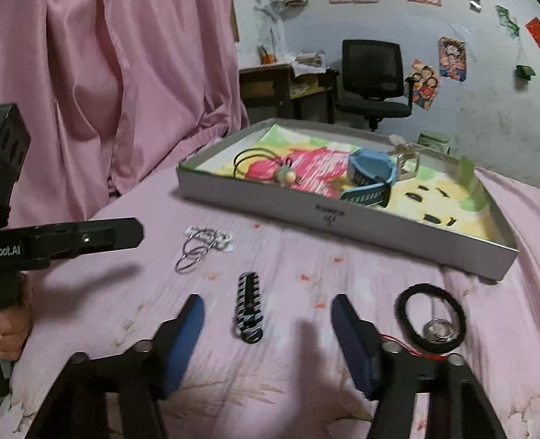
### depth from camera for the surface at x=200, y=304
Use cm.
I'd estimate 10.5 centimetres.

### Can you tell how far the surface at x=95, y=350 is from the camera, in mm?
Looks like 96 millimetres.

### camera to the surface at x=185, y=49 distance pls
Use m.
The depth is 0.639 metres.

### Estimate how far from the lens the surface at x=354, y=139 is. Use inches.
I'd say 14.4 inches.

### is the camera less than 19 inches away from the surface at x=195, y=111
no

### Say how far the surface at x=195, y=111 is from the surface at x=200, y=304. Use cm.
roughly 82.2 centimetres

